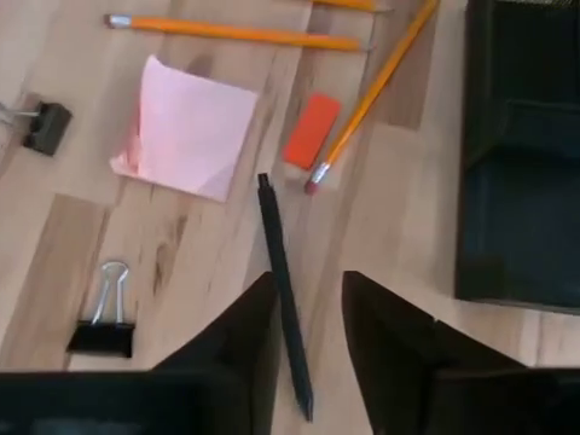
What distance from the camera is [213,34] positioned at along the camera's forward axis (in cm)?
26.6

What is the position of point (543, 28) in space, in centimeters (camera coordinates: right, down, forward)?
(16.1, -12.1, 25.2)

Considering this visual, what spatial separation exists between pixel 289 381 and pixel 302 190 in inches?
4.47

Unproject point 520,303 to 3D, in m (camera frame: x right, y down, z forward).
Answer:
(0.132, 0.050, 0.228)

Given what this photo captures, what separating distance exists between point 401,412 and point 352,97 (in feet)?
0.735

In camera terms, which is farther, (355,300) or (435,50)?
(435,50)

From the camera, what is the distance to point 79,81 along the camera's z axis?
26.1 cm

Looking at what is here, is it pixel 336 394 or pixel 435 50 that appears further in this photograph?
pixel 435 50

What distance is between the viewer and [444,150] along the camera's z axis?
253mm

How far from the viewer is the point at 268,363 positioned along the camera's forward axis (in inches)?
3.02

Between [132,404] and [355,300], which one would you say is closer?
[132,404]

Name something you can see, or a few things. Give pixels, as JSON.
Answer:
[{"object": "black pen", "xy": [286, 306]}]

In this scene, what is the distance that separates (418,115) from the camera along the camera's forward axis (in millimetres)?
258

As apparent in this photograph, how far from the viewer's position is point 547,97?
23.3 cm

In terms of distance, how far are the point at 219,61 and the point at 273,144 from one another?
0.072 meters

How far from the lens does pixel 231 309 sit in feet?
0.261

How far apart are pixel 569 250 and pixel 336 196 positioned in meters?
0.143

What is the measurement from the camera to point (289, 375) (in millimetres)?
226
